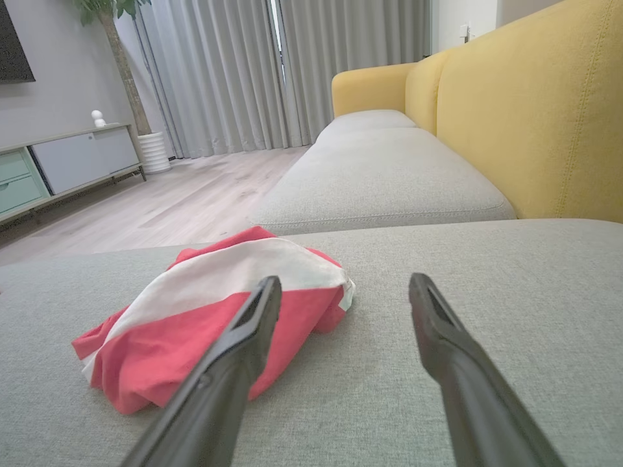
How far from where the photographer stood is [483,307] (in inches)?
9.86

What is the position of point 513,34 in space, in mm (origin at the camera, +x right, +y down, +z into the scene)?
(450, -449, 699)

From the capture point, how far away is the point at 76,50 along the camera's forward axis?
2841mm

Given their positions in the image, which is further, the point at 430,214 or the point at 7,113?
the point at 7,113

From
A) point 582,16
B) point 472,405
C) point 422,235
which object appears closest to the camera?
point 472,405

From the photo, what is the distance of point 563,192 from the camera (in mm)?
510

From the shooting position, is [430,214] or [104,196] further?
[104,196]

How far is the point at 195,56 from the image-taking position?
3.59 metres

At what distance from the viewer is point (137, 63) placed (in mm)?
3590

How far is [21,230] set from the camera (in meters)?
2.14

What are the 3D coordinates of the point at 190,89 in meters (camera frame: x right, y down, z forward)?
(-1.309, -1.561, 3.728)

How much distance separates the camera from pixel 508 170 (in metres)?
0.67

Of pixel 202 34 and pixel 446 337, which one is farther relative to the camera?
pixel 202 34

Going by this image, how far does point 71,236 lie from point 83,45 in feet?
6.56

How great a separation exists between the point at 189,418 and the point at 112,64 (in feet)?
13.09

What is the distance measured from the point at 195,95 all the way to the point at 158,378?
407.2 centimetres

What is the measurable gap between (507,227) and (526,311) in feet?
0.67

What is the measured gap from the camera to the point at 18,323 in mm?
344

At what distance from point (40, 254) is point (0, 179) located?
57.9 cm

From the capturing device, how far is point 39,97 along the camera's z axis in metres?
2.52

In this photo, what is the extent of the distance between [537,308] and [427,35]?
12.028ft

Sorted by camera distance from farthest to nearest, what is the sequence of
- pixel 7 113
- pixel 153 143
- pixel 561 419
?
pixel 153 143 → pixel 7 113 → pixel 561 419

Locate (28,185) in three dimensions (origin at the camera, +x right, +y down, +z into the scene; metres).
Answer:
(-1.687, -0.283, 2.038)
